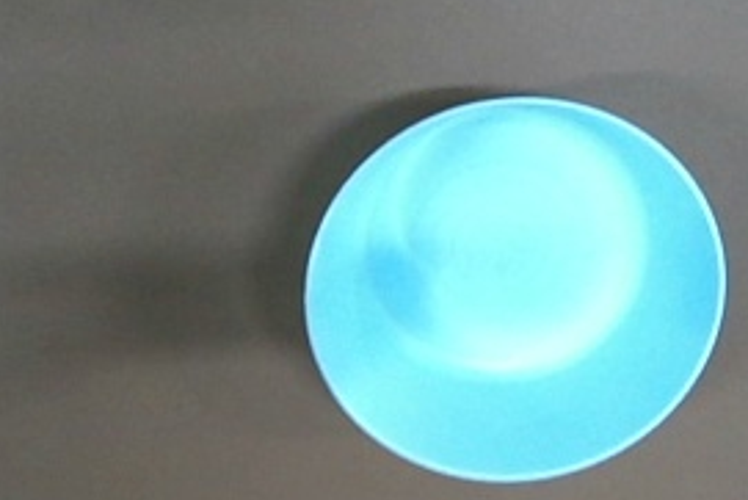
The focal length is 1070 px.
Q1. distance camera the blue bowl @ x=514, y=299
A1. 35.3 centimetres

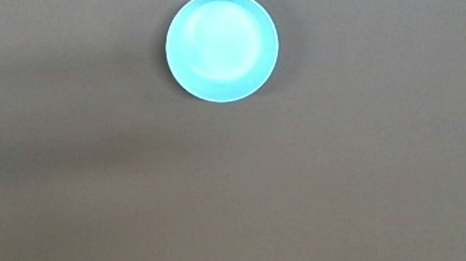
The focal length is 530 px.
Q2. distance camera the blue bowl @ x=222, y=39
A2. 59.4 centimetres

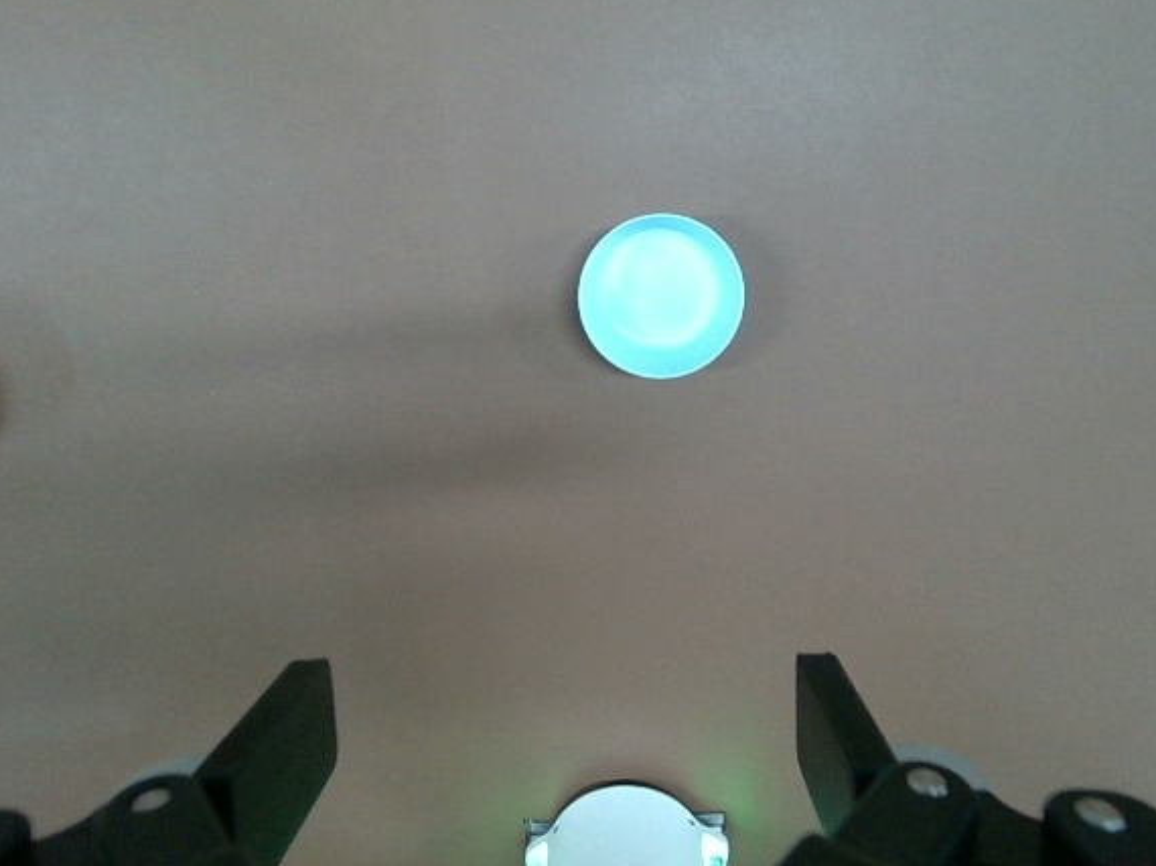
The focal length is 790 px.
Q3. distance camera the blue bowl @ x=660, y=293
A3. 60.3 centimetres

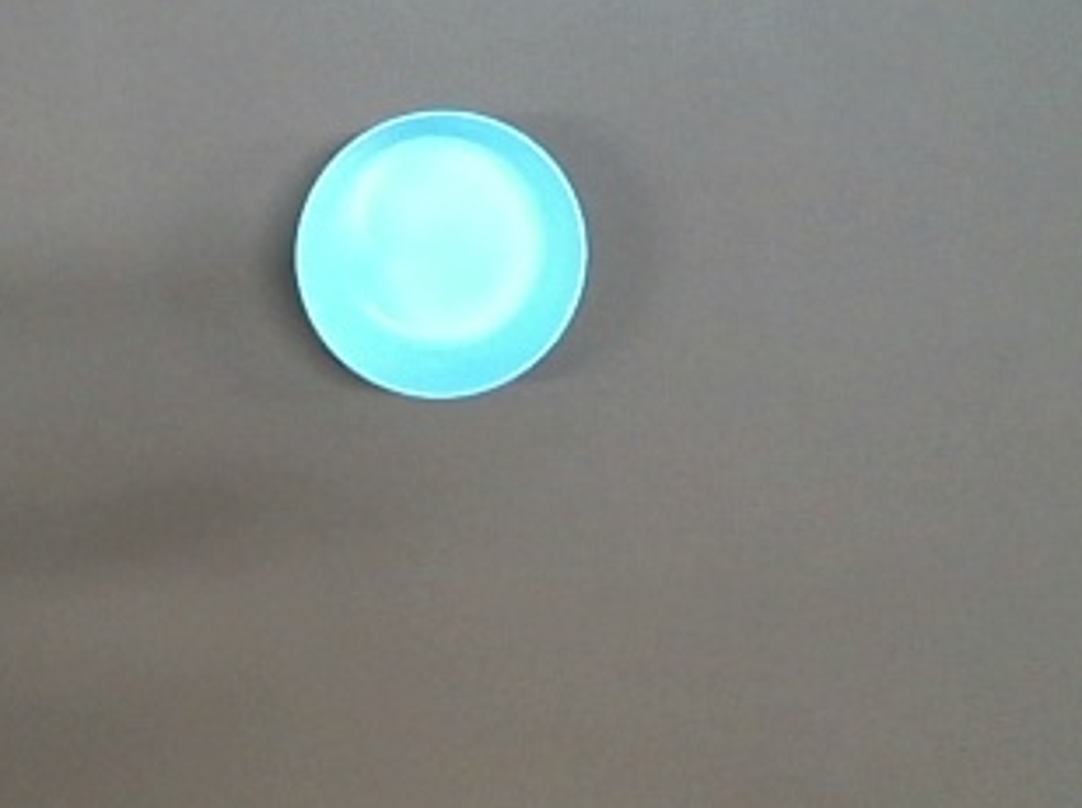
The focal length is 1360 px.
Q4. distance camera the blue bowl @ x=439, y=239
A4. 59.4 centimetres

